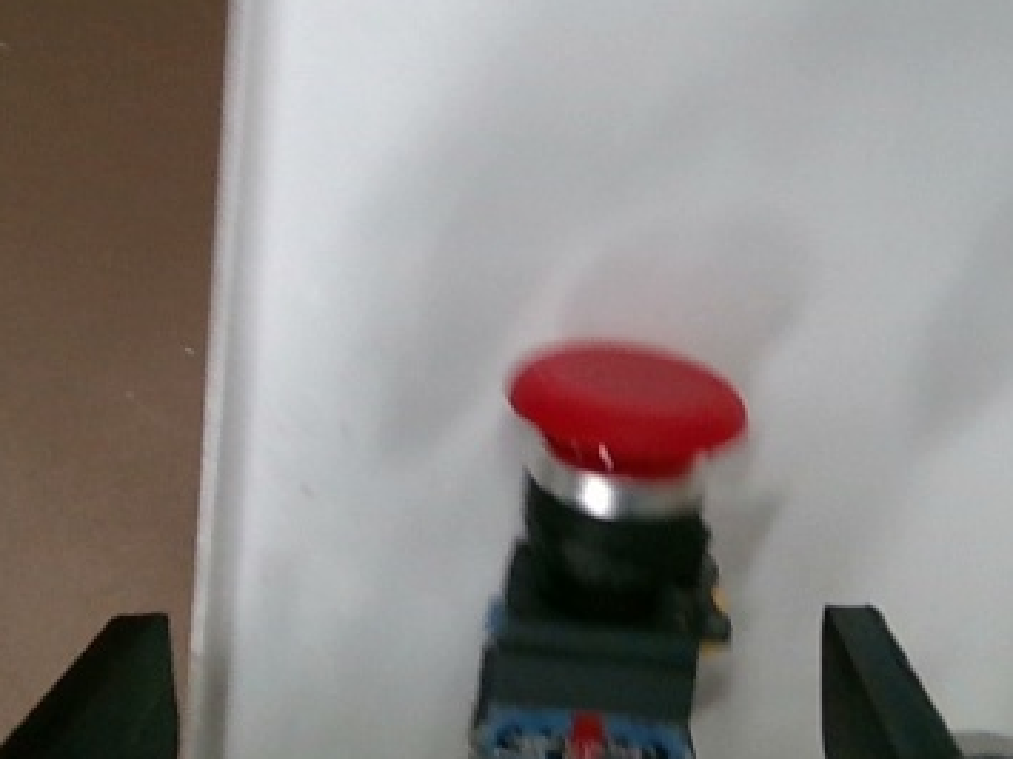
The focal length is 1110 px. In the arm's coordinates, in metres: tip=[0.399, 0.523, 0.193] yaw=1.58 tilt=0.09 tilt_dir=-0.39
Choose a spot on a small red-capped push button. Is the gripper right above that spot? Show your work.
Small red-capped push button: pixel (617, 409)
Where the gripper would land: (539, 376)
Offset right in the picture ≈ 0.019 m
Offset up in the picture ≈ -0.005 m
Picture right, in the arm's axes = (cos(yaw), sin(yaw)) = (cos(1.58), sin(1.58)) = (-0.009, 1.000)
Picture up, in the arm's axes = (-sin(yaw), cos(yaw)) = (-1.000, -0.009)
Move = offset right · picture right + offset up · picture up = 0.019 · (-0.009, 1.000) + (-0.005) · (-1.000, -0.009) = (0.005, 0.019) m
Target = tip + move = (0.399, 0.523) + (0.005, 0.019) = (0.404, 0.542) m
Length of the move = √(0.005² + 0.019²) = 0.01965 m
Lined up (within 0.02 m)? 0.01965 < 0.02, so yes
